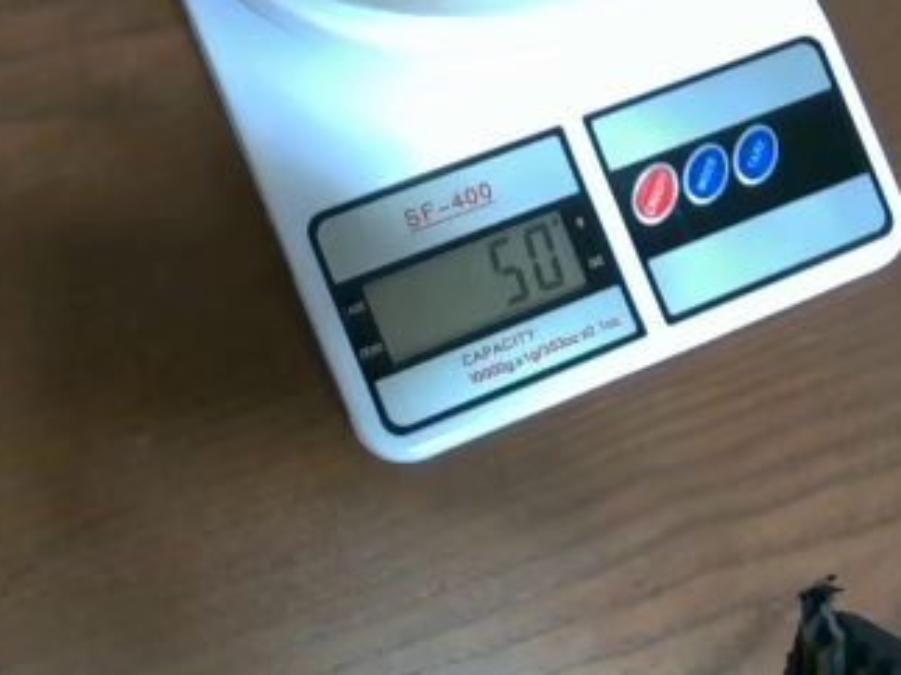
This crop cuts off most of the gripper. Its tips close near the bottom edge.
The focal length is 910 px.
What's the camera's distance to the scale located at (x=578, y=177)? Around 221 mm.
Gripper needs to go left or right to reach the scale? Right.
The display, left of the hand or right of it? Right.
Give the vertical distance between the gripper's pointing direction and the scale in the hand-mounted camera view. 11 mm up.
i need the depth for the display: Around 217 mm.
